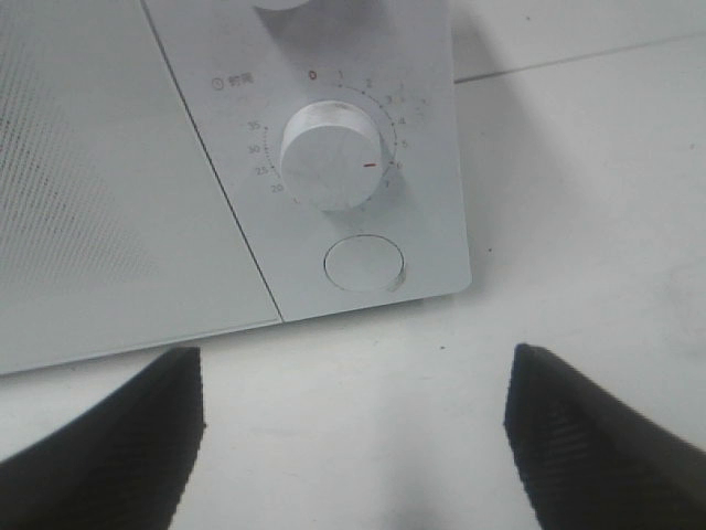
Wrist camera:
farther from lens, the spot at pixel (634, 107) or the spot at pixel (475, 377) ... spot at pixel (634, 107)
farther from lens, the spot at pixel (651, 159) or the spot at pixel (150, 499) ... spot at pixel (651, 159)
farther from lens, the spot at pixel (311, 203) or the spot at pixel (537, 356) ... spot at pixel (311, 203)
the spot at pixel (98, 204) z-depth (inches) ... 8.8
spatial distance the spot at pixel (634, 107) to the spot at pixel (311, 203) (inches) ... 11.3
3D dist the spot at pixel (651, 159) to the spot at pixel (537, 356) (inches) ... 10.9
